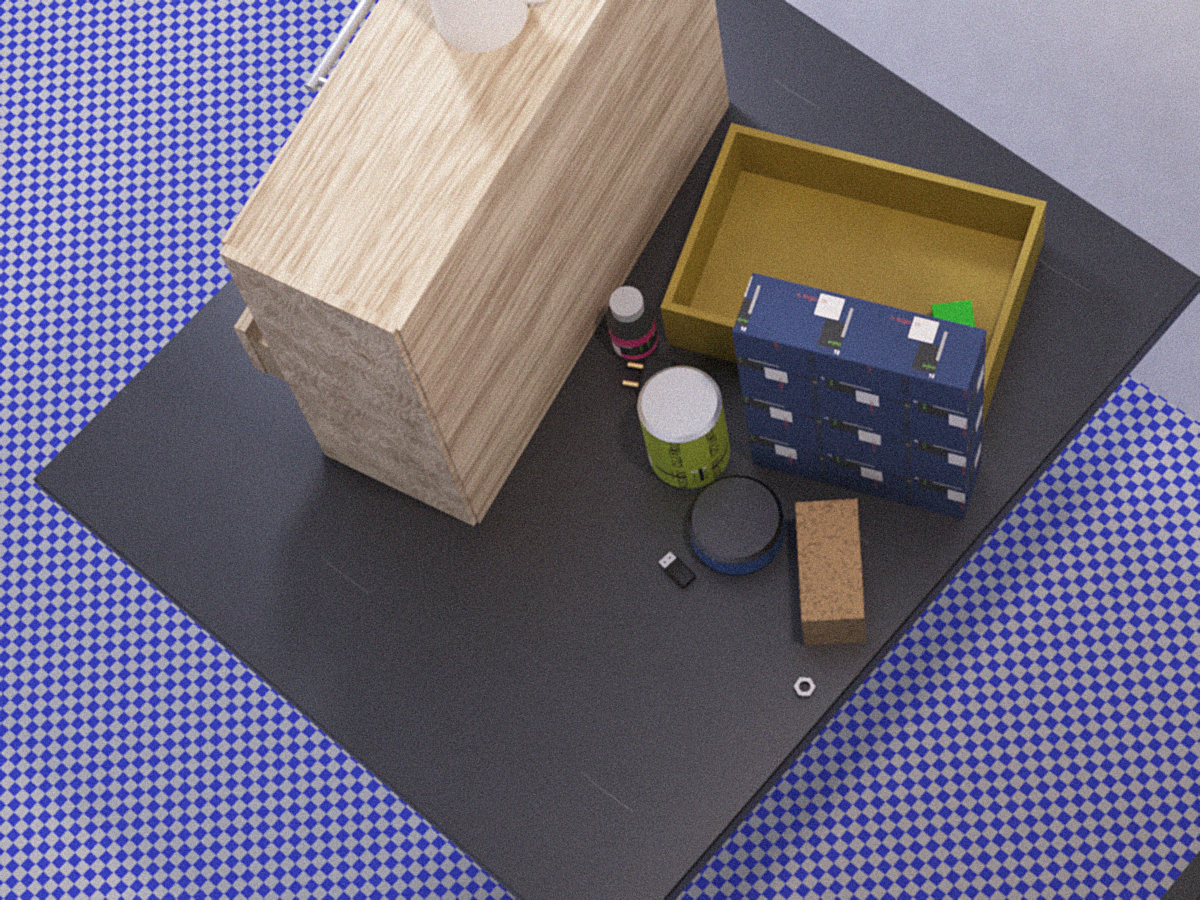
<question>How far apart, point to point, are the nut near (802, 682) and the bottle near (631, 326)? A rough figure will do.</question>
<answer>0.4 m</answer>
<question>Tell me if the bottle near (631, 326) is nearer to the camera than 2 m. Write 1 for yes and 0 for no.</question>
<answer>0</answer>
<question>The spot at pixel (782, 293) from the can near (736, 524), distance? A rough figure will do.</question>
<answer>0.3 m</answer>
<question>What's the camera depth reading for the can near (736, 524)? A rough figure will do.</question>
<answer>2.3 m</answer>
<question>The nut near (802, 682) — depth? A rough figure will do.</question>
<answer>2.3 m</answer>
